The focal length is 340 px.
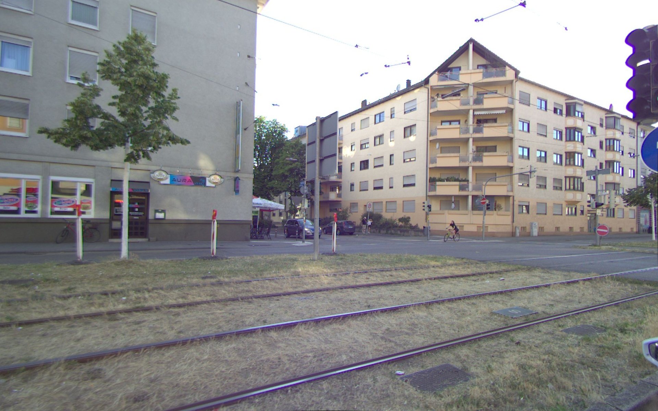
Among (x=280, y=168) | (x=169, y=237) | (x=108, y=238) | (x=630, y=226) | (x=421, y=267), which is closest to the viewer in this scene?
(x=421, y=267)

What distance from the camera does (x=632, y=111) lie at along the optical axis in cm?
417

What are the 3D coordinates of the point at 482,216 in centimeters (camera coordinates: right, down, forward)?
(1485, 80, 3317)

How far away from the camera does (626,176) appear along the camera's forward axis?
1901 inches

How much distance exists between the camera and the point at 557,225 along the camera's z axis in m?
39.0

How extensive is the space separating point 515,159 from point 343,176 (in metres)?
22.8

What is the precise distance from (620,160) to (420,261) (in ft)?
176

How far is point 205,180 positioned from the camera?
19.3m

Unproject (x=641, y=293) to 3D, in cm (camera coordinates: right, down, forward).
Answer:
(584, 155, 637)

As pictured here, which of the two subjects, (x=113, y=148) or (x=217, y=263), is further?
(x=113, y=148)

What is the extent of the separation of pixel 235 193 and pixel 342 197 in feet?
100

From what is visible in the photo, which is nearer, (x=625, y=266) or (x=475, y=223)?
(x=625, y=266)

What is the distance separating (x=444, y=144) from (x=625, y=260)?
2638cm

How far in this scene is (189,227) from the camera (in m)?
18.9

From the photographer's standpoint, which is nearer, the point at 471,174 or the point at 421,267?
the point at 421,267

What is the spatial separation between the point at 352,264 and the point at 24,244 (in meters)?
13.2

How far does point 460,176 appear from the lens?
111 feet

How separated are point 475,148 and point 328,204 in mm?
25281

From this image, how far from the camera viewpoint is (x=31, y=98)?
15.3m

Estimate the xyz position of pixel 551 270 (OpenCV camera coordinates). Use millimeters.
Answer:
(6025, 1645, 9222)

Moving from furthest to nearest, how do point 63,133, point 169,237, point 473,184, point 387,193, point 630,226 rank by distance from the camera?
point 630,226
point 387,193
point 473,184
point 169,237
point 63,133

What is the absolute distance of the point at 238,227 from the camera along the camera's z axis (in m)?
20.4

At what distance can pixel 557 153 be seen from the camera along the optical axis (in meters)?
39.5
